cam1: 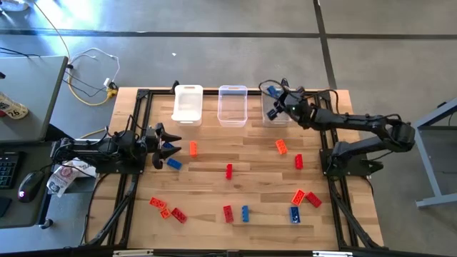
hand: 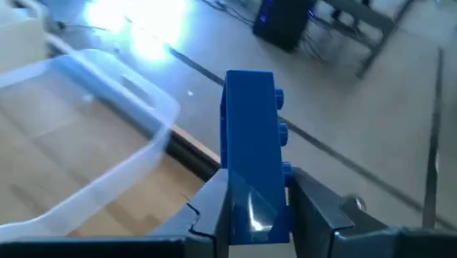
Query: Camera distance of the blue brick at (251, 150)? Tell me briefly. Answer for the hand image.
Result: The camera is separated from the blue brick at (251, 150) by 9.7 centimetres.
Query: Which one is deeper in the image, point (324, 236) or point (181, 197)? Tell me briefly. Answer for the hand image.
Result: Between point (181, 197) and point (324, 236), the object deeper in the scene is point (181, 197).
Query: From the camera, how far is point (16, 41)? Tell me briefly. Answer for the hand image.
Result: Point (16, 41) sits 32.5 centimetres from the camera.
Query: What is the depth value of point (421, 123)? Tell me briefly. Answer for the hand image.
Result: Looking through the camera, point (421, 123) is about 235.1 centimetres away.
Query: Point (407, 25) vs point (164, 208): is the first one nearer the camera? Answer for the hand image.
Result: No
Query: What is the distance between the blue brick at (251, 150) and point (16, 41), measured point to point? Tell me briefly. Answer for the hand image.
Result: The estimated distance from point (16, 41) to the blue brick at (251, 150) is 36.2 centimetres.
